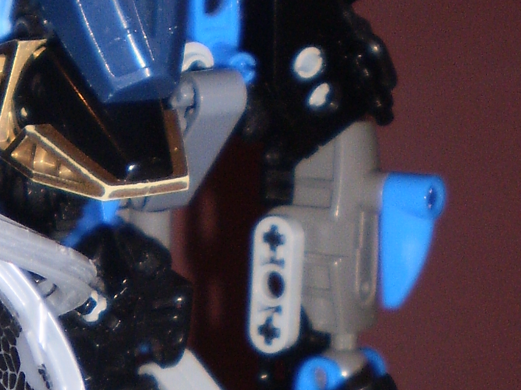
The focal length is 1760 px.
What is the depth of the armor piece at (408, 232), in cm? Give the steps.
Edge pixels: (410, 174), (397, 307)
Physical size ~ 2.3 cm
Size in the image = sqrt((410 - 397)**2 + (307 - 174)**2) = 134 px
Depth = focal length * physical size / size in the image = 1760 * 2.3 / 134 = 30.2 cm
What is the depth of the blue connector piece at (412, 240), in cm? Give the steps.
Edge pixels: (407, 173), (394, 308)
Physical size ~ 2.3 cm
Size in the image = sqrt((407 - 394)**2 + (308 - 173)**2) = 136 px
Depth = focal length * physical size / size in the image = 1760 * 2.3 / 136 = 29.8 cm
